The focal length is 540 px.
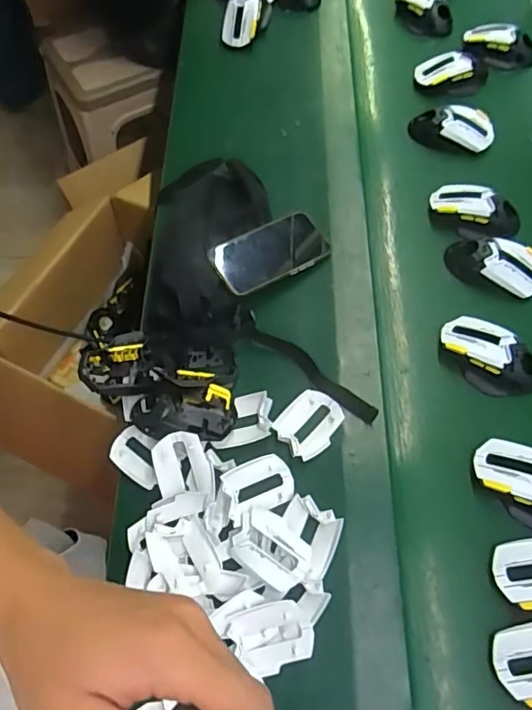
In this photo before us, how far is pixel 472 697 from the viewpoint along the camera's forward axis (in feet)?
1.626

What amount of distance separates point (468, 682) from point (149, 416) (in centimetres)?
40.1

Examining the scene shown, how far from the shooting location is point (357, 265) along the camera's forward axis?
73.1 cm

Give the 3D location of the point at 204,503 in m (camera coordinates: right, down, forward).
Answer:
(-0.064, 0.153, 0.548)

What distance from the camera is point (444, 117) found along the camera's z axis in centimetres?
78.7

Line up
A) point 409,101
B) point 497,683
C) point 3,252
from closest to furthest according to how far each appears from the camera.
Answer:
point 497,683 → point 409,101 → point 3,252

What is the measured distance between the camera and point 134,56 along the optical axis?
1.289 m

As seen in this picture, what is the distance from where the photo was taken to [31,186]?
1.729 meters

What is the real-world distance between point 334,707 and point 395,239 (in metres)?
0.556

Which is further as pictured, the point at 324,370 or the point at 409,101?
the point at 409,101

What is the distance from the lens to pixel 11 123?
1934 mm

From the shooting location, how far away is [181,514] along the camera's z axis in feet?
1.815

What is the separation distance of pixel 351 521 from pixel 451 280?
33.9 centimetres

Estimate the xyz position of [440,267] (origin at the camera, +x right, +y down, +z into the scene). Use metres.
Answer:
(0.227, -0.114, 0.715)

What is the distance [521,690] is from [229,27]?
3.261ft

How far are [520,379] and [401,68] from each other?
0.568 m

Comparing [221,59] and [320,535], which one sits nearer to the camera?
[320,535]

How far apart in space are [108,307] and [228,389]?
50.6 cm

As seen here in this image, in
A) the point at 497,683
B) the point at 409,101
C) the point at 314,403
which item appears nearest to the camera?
the point at 497,683

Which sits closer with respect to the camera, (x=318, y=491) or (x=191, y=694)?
(x=191, y=694)

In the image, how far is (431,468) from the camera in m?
0.600

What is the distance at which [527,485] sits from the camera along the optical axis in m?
0.555

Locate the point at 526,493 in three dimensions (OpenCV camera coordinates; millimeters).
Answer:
(261, 139, 553)
